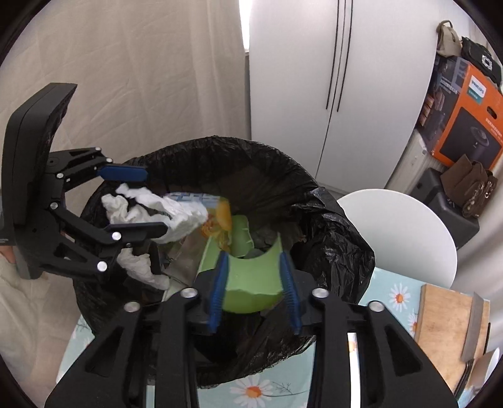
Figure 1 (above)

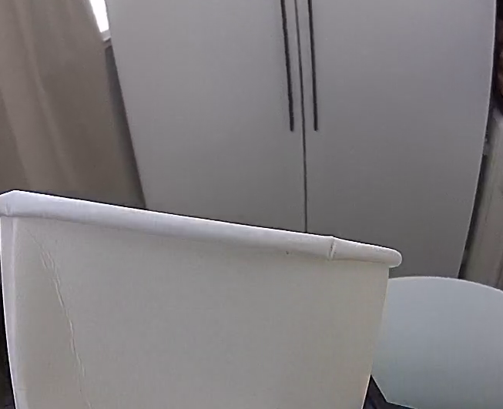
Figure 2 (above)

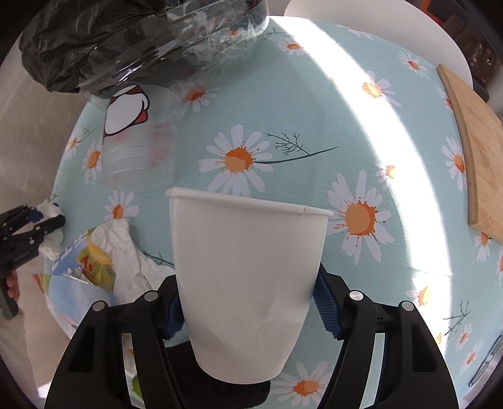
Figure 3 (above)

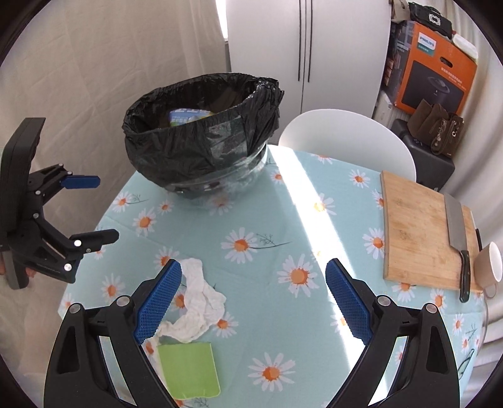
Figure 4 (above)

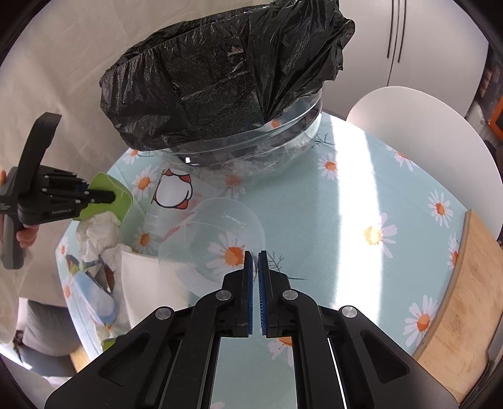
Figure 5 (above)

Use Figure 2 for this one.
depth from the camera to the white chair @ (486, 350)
The distance between the camera and the white chair @ (486, 350) comes out to 17.4 inches.
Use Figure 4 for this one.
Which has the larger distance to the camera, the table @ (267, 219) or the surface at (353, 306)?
Of the pair the table @ (267, 219) and the surface at (353, 306), the one farther out is the table @ (267, 219).
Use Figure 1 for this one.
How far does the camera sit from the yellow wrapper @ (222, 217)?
Relative to the camera, the yellow wrapper @ (222, 217) sits at a depth of 10.3 inches.
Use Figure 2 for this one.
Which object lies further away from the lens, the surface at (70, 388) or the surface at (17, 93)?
Checking the surface at (70, 388) against the surface at (17, 93), the farther from the camera turns out to be the surface at (17, 93).
